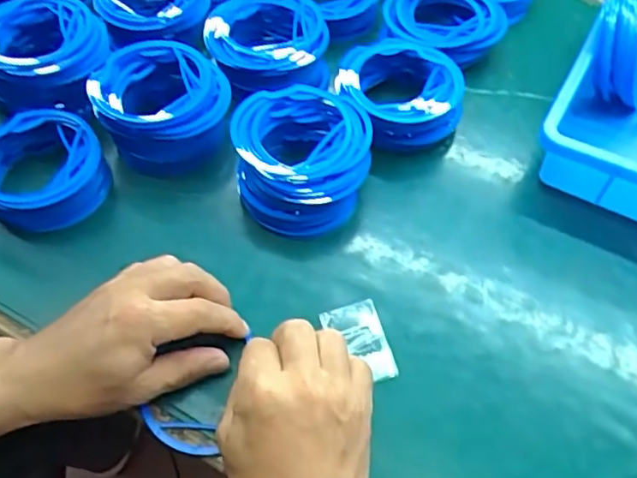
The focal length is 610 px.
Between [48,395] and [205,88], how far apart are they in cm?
26.7

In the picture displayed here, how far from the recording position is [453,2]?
595mm

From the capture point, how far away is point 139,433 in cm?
105.2

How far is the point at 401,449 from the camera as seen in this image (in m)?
0.383

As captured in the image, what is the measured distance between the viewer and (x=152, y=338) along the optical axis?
1.225 feet

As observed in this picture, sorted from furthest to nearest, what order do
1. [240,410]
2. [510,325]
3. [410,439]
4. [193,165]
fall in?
[193,165] > [510,325] > [410,439] > [240,410]

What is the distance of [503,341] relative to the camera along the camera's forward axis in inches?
16.76

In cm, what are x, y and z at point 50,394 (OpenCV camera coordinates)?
(-15.6, 9.1, 35.7)

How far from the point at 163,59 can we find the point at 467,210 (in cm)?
29.1

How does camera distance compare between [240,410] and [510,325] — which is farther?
[510,325]

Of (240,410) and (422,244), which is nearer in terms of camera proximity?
(240,410)

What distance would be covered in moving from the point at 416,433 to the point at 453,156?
0.252 metres

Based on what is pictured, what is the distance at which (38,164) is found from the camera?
50.8 centimetres

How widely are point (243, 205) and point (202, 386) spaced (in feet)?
0.485

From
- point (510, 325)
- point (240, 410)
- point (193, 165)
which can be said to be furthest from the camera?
point (193, 165)

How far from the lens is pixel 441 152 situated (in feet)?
1.748

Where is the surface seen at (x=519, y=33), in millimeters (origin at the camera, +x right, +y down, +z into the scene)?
(216, -220, 649)

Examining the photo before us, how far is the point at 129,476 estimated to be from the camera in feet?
3.457

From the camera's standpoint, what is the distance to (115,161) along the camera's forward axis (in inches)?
20.26

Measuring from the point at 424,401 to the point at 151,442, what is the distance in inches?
31.02

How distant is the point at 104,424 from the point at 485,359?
2.733 ft

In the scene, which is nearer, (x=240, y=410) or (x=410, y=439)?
(x=240, y=410)

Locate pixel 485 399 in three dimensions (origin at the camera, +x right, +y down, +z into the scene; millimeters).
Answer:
(111, 107, 402)
